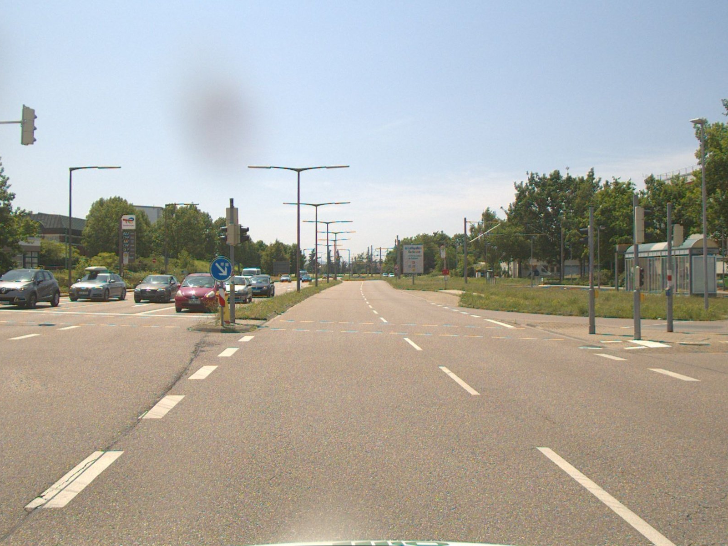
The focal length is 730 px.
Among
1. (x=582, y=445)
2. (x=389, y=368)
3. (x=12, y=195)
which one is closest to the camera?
(x=582, y=445)

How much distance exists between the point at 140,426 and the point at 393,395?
339 cm

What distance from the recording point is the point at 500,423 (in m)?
7.77

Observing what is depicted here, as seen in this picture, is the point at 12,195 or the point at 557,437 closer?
the point at 557,437

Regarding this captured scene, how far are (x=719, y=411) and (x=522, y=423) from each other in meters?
2.69

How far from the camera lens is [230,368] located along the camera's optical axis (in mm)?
11845

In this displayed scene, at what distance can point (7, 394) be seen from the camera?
9.29m

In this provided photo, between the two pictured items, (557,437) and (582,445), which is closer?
(582,445)

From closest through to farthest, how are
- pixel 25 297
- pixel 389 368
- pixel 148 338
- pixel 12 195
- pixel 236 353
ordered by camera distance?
pixel 389 368 → pixel 236 353 → pixel 148 338 → pixel 25 297 → pixel 12 195

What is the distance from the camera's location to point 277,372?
1147cm

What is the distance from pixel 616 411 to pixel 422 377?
3258 millimetres

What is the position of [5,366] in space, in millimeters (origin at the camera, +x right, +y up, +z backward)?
(-5802, -1449, -11801)

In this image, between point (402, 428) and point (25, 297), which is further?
point (25, 297)

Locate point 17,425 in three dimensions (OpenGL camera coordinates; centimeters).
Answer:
(-351, -147, -737)

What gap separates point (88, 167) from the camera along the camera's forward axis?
174 feet

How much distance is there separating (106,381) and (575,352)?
944 centimetres

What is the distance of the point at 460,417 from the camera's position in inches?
317

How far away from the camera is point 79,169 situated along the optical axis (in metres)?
53.3

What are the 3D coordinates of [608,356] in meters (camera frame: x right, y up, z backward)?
(4.86, -1.58, -14.70)

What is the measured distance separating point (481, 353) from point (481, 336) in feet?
14.1

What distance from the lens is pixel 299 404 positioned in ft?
28.7

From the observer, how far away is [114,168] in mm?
53086

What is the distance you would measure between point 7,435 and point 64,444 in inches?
31.2
